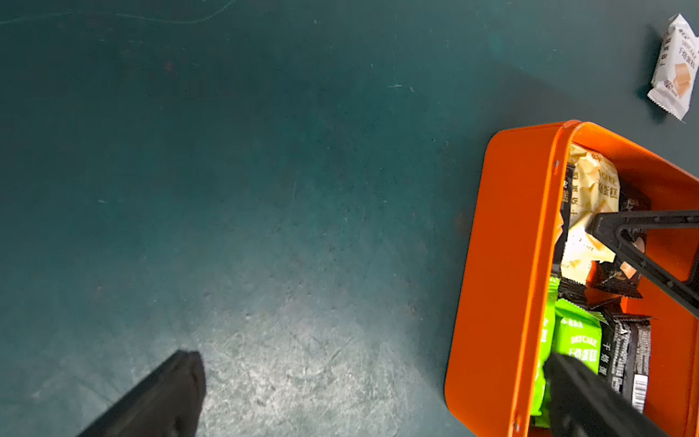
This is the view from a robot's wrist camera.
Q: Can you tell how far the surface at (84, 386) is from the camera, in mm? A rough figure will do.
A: 164 millimetres
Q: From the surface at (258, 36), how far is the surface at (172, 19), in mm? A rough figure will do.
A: 37 millimetres
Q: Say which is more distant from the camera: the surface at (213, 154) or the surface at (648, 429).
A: the surface at (213, 154)
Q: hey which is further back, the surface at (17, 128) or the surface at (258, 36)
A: the surface at (258, 36)
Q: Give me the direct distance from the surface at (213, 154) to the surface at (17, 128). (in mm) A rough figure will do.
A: 69 millimetres
